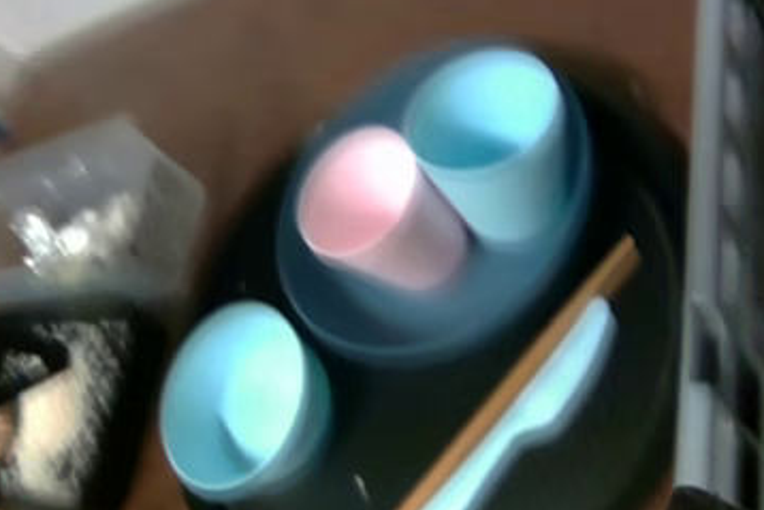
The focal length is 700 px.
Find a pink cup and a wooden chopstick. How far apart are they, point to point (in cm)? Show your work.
Pink cup: at (383, 227), depth ≈ 38.0 cm
Wooden chopstick: at (605, 280), depth ≈ 35.9 cm
Gap across the image ≈ 11.7 cm
Depth gap = 38.0 - 35.9 = 2.1 cm
Distance = √(gap across the image² + depth gap²) = √(11.7² + 2.1²) = 11.9 cm
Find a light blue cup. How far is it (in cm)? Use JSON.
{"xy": [244, 393], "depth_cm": 48.8}
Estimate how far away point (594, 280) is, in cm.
36.2
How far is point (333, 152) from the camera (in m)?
0.398
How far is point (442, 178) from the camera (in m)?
0.338
